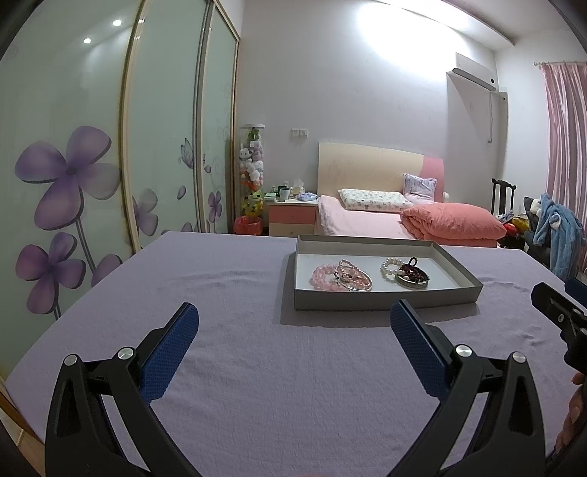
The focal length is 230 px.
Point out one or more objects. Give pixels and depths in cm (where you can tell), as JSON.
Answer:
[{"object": "bed", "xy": [408, 219], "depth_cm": 161.1}, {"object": "round metal dish", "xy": [411, 278], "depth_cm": 36.9}, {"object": "silver bangle", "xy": [357, 284]}, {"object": "white pearl bracelet", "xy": [389, 269]}, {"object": "nightstand", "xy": [292, 219], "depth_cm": 214.2}, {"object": "grey shallow box", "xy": [385, 303], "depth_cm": 30.1}]

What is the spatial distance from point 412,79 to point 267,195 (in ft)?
6.94

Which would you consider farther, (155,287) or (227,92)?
(227,92)

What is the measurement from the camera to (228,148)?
2125 mm

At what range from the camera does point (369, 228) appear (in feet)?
5.12

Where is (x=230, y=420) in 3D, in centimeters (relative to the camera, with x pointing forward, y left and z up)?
(15.1, 5.6, -16.1)

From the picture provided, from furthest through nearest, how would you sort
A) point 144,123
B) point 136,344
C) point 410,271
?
point 144,123 → point 410,271 → point 136,344

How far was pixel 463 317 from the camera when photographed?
0.902 ft

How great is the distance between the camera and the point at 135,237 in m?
0.81

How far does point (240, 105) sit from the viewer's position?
207.1 cm

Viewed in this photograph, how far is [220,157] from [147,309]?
1.89 meters

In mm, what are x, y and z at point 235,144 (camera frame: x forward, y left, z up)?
(2187, 593, 963)

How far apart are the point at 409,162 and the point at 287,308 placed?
242.2 cm

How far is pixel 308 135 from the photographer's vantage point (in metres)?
2.19

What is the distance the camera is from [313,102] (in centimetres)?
205.9

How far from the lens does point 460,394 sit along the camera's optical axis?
4.1 centimetres

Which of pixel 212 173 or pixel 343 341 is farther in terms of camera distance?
pixel 212 173

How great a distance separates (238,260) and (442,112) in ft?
9.33
